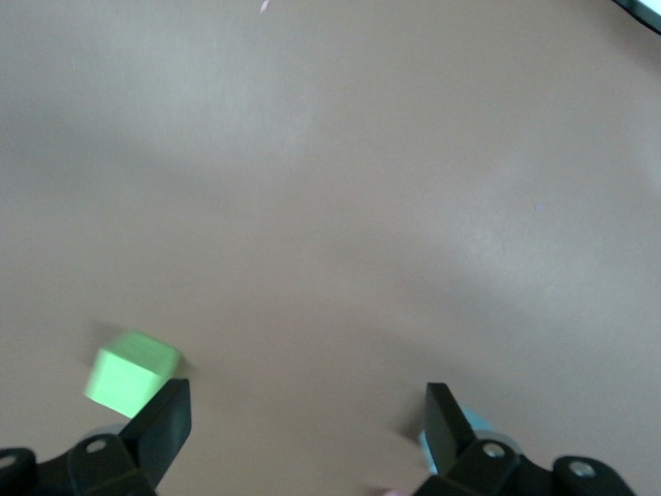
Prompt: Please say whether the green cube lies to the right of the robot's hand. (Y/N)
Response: N

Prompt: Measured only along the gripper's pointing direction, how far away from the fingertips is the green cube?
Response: 247 millimetres

